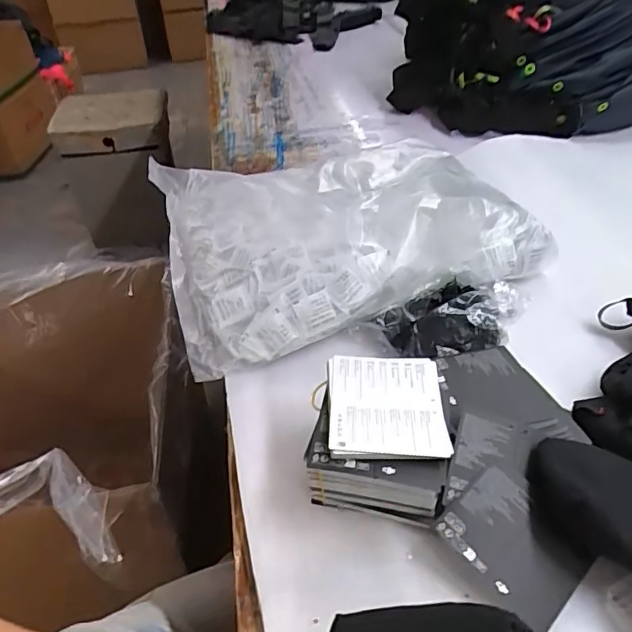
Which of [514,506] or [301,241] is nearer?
[514,506]

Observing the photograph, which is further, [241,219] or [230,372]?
[241,219]

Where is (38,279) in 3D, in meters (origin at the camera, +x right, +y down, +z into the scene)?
(-0.513, -0.067, 0.969)

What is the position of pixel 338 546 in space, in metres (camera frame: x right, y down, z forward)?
(0.018, 0.180, 0.407)

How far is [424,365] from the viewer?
463mm

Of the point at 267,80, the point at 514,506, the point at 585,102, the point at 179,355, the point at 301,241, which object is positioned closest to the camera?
the point at 514,506

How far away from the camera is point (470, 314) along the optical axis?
0.543 m

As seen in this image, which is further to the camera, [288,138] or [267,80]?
[267,80]

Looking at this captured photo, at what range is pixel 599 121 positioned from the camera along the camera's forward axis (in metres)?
1.065

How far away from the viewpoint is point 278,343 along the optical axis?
0.553m

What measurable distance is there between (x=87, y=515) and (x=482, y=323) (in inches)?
19.82

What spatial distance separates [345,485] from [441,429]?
89 millimetres

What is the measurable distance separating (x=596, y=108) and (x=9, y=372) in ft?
4.258

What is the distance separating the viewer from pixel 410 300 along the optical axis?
59.2cm

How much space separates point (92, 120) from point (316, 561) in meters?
2.148

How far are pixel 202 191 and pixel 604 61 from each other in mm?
876

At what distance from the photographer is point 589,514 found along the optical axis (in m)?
0.365

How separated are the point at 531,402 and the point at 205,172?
20.50 inches

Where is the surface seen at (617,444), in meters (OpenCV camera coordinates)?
(0.256, 0.110, 0.445)

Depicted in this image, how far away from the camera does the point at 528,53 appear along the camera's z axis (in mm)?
1098

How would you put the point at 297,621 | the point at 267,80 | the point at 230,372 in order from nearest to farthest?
the point at 297,621, the point at 230,372, the point at 267,80

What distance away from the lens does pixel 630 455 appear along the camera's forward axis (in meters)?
0.434

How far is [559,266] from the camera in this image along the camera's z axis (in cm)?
122.1
